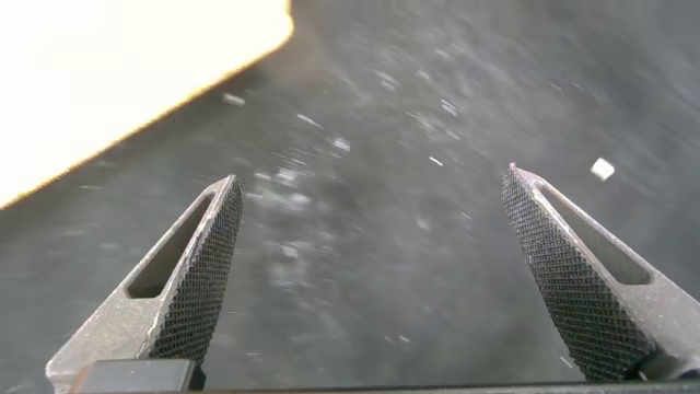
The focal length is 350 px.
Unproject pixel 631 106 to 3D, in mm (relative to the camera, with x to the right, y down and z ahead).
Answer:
(278, -86, 337)

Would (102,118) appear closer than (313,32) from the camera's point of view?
Yes

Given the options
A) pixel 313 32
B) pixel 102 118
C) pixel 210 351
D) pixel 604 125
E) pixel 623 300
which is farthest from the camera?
pixel 604 125

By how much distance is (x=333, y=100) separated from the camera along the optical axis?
0.286m

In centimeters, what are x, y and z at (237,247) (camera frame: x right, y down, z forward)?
(-7.1, 3.5, 24.0)

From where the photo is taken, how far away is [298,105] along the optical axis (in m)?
0.280

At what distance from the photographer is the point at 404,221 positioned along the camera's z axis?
263 mm

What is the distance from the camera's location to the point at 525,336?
0.823 feet

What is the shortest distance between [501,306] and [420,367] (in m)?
0.075

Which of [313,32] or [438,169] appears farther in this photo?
[313,32]

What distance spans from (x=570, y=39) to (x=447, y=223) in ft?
0.804

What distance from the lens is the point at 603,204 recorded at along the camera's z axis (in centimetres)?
29.8

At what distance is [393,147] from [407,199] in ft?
0.145

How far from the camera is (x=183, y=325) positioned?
79mm

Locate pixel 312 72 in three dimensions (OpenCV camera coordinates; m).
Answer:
(-0.025, -0.101, 0.291)

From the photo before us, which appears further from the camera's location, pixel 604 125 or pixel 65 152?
pixel 604 125

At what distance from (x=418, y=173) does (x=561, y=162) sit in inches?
5.25

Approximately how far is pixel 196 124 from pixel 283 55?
92 mm

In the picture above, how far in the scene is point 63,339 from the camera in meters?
0.209

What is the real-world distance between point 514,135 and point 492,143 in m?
0.025

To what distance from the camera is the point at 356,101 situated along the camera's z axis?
289 millimetres

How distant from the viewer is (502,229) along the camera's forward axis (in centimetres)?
27.4

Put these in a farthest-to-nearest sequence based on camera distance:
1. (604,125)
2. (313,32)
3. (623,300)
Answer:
(604,125) > (313,32) > (623,300)
